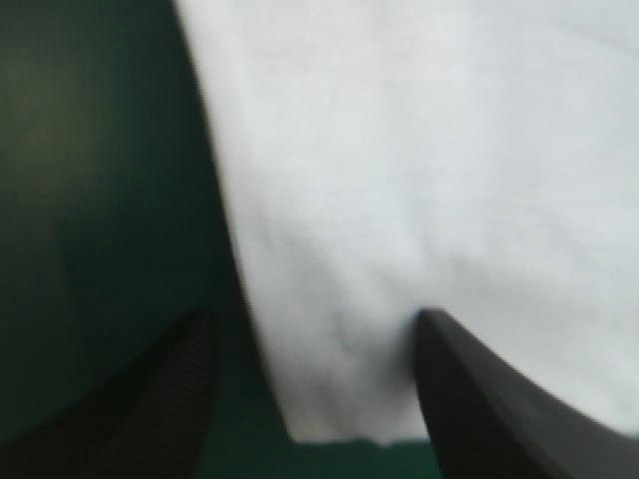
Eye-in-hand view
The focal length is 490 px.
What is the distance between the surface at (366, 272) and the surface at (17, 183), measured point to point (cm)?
The straight-line distance between the surface at (366, 272) and the surface at (17, 183) is 7.7 centimetres.
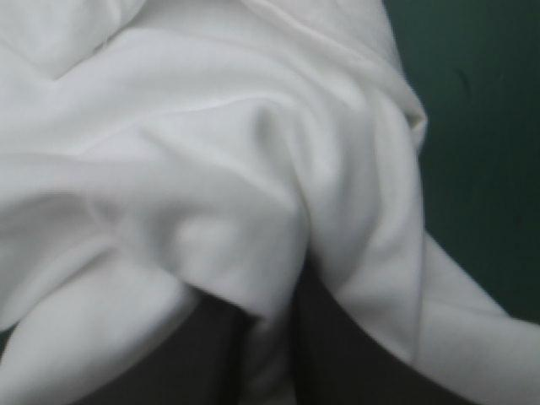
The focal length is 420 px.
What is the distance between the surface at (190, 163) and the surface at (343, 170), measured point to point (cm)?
The straight-line distance between the surface at (190, 163) and the surface at (343, 170) is 4.1 centimetres.
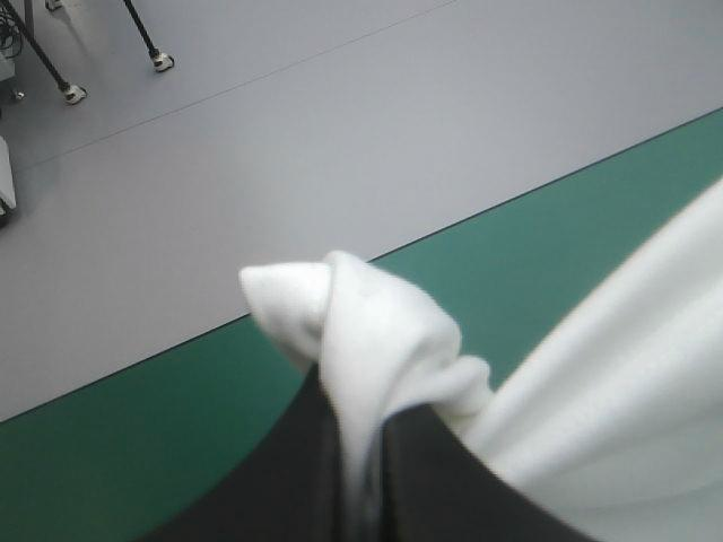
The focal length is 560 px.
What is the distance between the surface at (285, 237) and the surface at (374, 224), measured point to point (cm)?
The straight-line distance between the surface at (285, 237) and the surface at (374, 224) is 6.7 centimetres.
